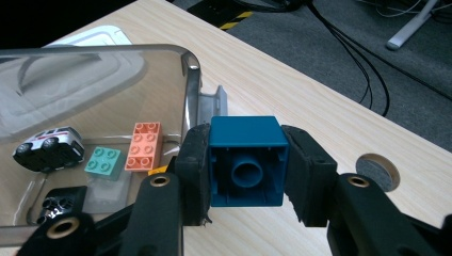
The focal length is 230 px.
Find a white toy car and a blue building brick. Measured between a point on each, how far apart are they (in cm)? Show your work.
White toy car: at (50, 152), depth ≈ 25.6 cm
Blue building brick: at (103, 168), depth ≈ 26.1 cm
Gap in the image plane ≈ 6.0 cm
Depth gap = 26.1 - 25.6 = 0.5 cm
Distance = sqrt(gap in the image plane^2 + depth gap^2) = sqrt(6.0^2 + 0.5^2) = 6.0 cm
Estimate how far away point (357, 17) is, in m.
1.523
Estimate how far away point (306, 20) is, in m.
1.509
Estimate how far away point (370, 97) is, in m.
1.156
